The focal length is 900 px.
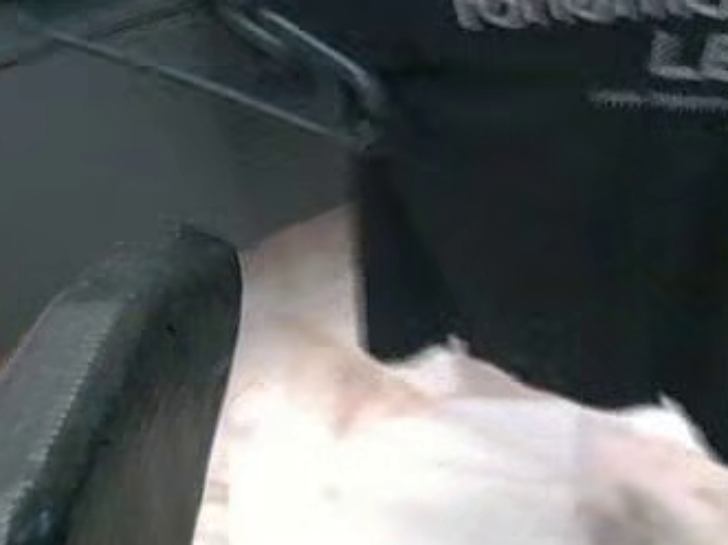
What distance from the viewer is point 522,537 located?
99.8cm

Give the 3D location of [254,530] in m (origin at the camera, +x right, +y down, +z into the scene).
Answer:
(-0.127, 0.301, 1.085)

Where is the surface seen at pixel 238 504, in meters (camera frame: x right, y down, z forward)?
(-0.149, 0.279, 1.119)

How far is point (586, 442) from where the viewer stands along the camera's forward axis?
1.077 metres

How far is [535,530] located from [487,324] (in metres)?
0.315

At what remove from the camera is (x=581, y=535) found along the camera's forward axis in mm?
983

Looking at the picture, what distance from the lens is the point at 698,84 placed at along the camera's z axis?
536 mm

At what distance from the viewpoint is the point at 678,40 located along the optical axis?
0.521m

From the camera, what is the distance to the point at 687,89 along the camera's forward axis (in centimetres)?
54.1

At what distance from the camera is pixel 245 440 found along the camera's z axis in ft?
3.929

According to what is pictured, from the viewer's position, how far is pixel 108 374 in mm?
72

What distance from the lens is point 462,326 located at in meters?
0.856

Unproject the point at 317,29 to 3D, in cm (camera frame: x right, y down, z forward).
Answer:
(-3.3, -17.7, 64.2)
